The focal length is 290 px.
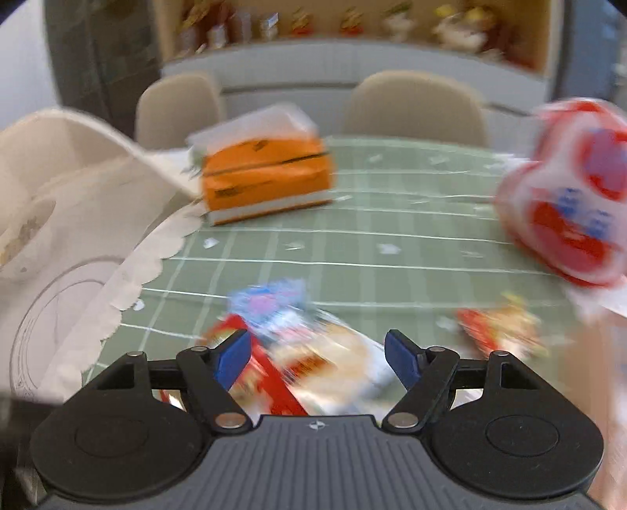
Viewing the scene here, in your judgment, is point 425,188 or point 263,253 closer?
point 263,253

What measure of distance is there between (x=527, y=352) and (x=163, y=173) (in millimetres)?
455

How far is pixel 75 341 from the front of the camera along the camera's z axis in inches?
8.14

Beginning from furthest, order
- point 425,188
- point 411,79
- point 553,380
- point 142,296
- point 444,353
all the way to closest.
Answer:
1. point 411,79
2. point 425,188
3. point 142,296
4. point 553,380
5. point 444,353

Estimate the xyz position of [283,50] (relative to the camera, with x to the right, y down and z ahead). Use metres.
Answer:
(-0.128, -0.830, 0.904)

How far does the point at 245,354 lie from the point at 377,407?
12.5 centimetres

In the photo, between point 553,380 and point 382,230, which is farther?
point 382,230

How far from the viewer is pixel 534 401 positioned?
0.051 metres

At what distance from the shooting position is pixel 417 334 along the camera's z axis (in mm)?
233

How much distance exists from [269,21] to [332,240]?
49.29 inches

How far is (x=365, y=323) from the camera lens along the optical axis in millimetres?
243

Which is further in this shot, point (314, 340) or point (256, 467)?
point (314, 340)

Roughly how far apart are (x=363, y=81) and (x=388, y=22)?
652 millimetres

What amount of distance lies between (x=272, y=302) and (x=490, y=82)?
1218mm

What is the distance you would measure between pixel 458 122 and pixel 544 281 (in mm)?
523

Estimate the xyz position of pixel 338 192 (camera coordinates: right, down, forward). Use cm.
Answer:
(2.9, -9.6, 38.1)

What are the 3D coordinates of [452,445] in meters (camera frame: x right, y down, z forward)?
(0.027, 0.036, 0.046)

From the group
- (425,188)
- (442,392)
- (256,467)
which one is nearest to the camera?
(256,467)

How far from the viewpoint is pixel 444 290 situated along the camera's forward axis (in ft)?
0.868

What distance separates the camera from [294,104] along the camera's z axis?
1.053 m

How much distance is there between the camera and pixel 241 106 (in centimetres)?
106.9

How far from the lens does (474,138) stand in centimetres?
61.5

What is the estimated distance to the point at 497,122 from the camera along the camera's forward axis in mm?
955
